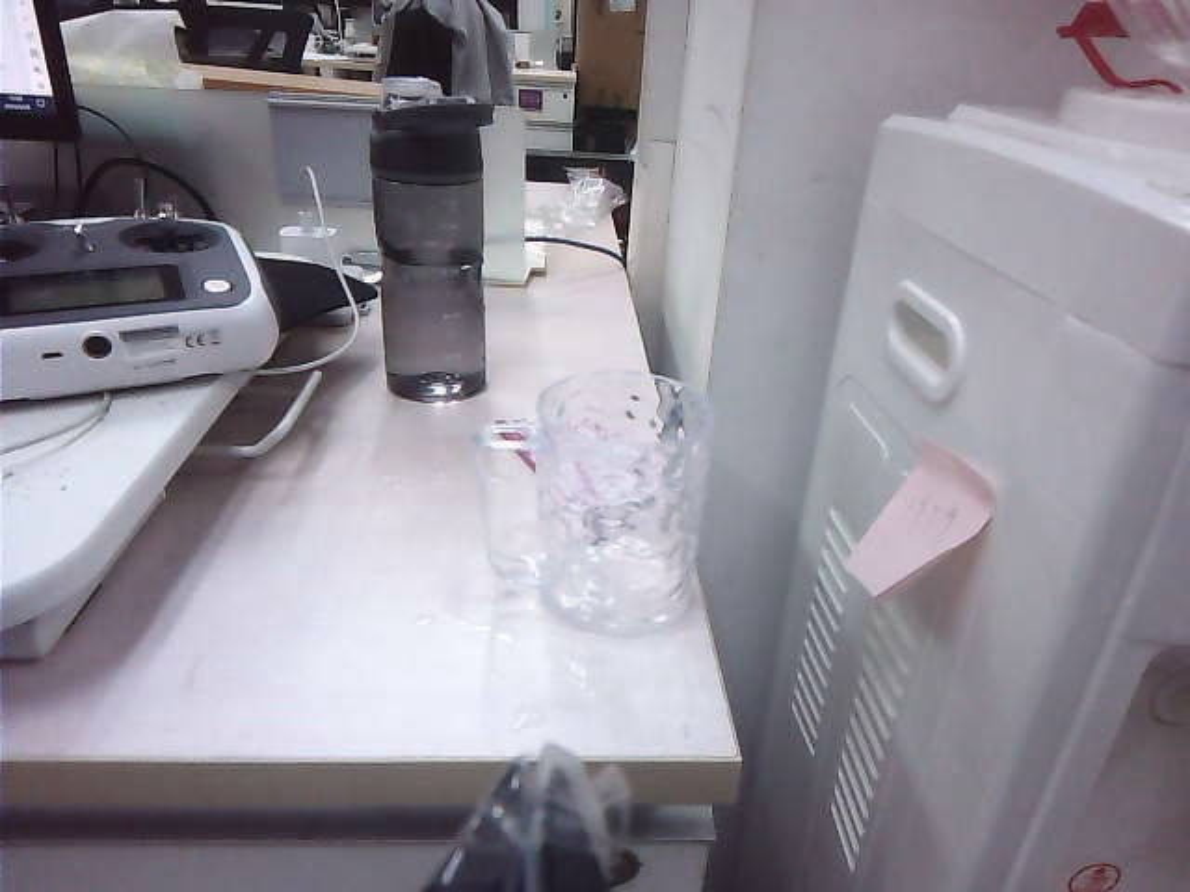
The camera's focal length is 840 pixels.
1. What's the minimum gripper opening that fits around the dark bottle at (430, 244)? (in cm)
6.6 cm
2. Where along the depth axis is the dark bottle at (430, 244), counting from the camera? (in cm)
54.9 cm
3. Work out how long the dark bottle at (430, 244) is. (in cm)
19.4 cm
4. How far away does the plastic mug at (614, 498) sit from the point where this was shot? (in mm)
346 mm
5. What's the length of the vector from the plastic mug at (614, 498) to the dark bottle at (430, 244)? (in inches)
11.1 in
